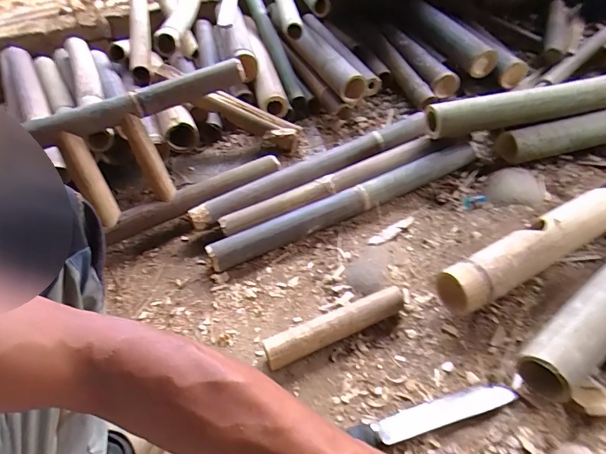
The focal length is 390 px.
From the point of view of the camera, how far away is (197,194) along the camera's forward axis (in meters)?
0.859

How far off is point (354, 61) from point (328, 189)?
69.0cm

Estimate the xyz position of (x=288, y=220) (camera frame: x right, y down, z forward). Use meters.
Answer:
(-0.029, -0.013, 0.825)

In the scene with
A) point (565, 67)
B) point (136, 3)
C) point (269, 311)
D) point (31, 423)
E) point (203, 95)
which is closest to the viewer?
point (31, 423)

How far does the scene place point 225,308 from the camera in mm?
735

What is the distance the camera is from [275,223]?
822mm

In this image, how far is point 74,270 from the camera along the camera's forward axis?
391 mm

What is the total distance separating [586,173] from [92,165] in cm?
109.8

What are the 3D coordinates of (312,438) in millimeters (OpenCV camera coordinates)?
(6, 145, 272)

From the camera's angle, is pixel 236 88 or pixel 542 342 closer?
pixel 542 342

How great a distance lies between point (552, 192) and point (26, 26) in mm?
1639

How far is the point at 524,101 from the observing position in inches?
35.11

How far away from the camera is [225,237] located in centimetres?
78.9

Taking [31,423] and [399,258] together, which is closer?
[31,423]

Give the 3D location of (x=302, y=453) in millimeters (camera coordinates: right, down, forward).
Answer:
(0, 151, 264)

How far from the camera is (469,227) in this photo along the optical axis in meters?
0.815

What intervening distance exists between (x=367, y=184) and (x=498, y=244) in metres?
0.298

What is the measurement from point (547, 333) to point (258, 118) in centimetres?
77.3

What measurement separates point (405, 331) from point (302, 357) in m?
0.179

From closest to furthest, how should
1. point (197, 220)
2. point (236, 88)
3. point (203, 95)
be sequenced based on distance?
point (197, 220) → point (203, 95) → point (236, 88)

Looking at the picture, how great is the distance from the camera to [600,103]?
908 mm

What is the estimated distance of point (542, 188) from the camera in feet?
2.865

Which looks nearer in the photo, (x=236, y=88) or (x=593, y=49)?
(x=236, y=88)
